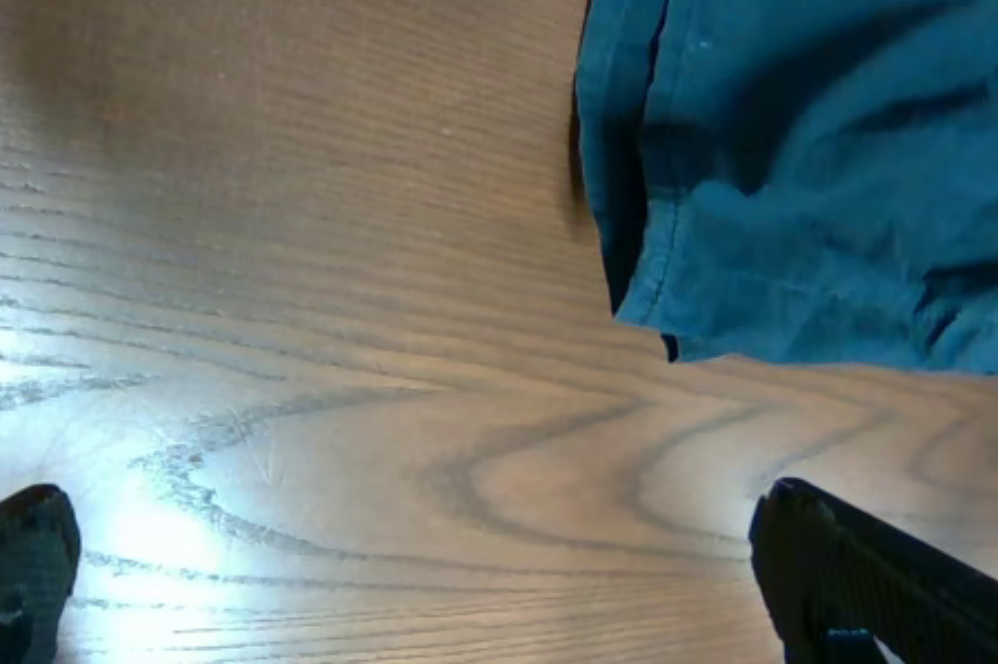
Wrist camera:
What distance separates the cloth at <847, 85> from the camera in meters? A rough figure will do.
0.32 metres
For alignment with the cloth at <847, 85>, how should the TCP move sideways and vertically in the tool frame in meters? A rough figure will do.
right: 0.19 metres; up: 0.00 metres
